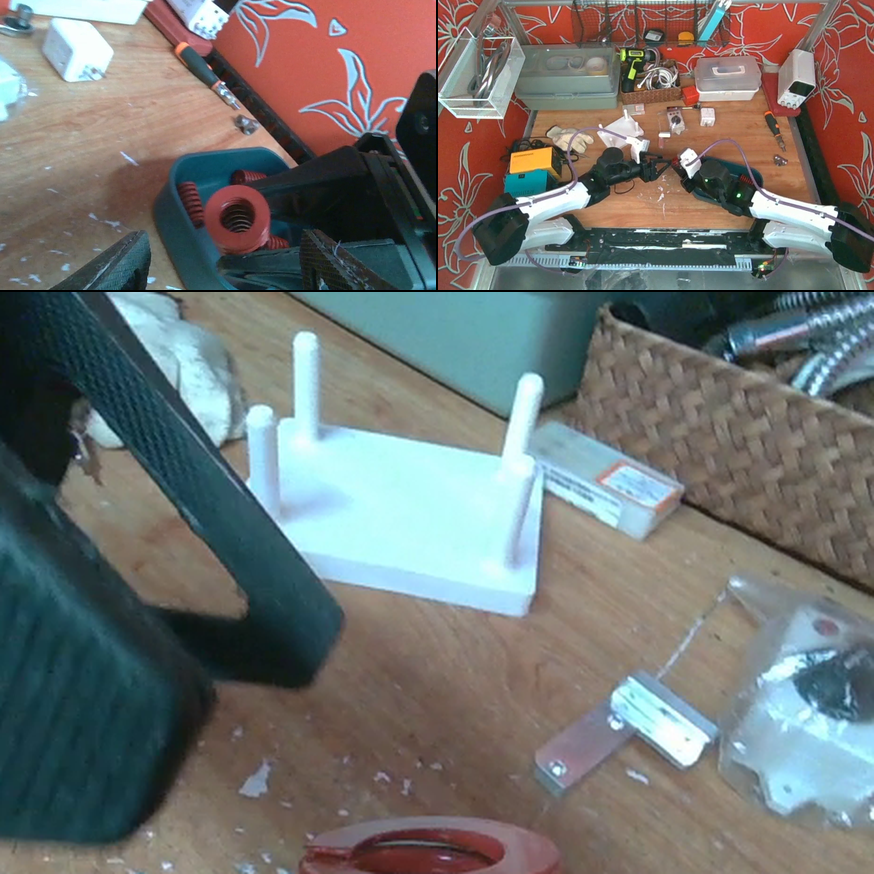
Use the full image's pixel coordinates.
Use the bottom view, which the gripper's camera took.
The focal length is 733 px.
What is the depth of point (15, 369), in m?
0.112
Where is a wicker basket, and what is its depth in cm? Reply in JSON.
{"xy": [807, 433], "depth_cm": 38.1}
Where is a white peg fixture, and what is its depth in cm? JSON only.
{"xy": [413, 518], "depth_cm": 38.6}
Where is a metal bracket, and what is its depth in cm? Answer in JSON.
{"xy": [629, 731], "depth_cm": 31.9}
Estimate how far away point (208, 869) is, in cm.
26.3
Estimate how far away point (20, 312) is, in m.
0.110
